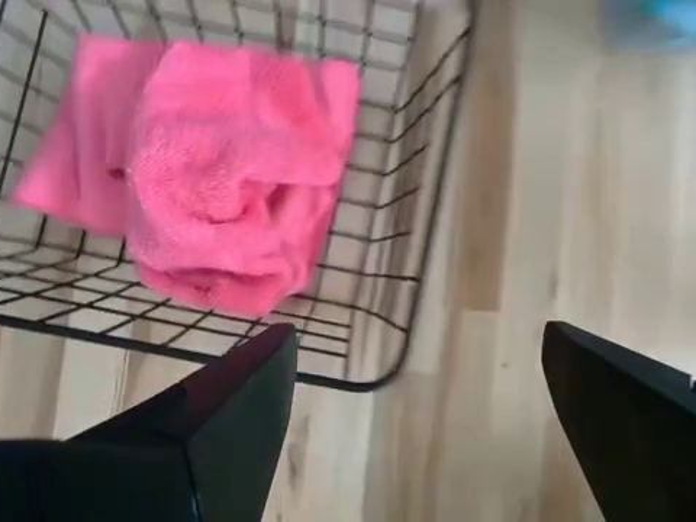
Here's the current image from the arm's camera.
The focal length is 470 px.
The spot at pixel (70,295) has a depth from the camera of 13.5 in.
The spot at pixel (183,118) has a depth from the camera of 10.7 in.
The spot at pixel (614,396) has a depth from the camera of 3.0 in.
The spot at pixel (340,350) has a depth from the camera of 13.5 in.
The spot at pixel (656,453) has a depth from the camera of 2.6 in.
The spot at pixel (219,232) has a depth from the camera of 10.8 in.
